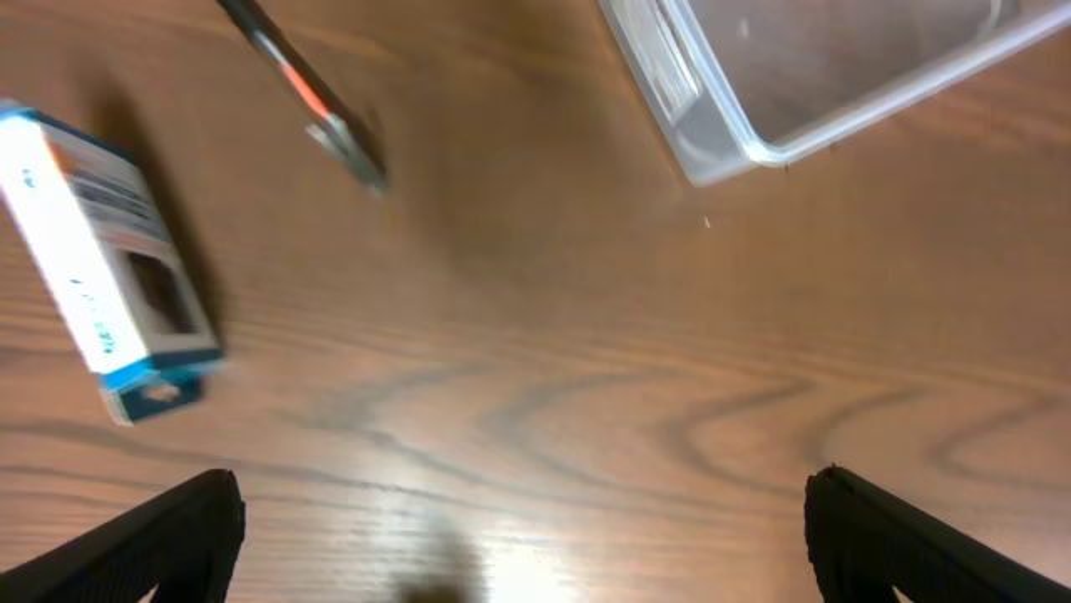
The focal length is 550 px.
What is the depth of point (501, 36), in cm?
34.6
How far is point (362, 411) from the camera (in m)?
0.327
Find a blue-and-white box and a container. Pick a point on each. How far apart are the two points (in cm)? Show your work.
Blue-and-white box: at (79, 201), depth ≈ 24.3 cm
Container: at (767, 74), depth ≈ 37.0 cm
Gap in the image plane ≈ 38.0 cm
Depth gap = 37.0 - 24.3 = 12.7 cm
Total distance = sqrt(gap in the image plane^2 + depth gap^2) = sqrt(38.0^2 + 12.7^2) = 40.1 cm
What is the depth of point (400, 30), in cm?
33.7
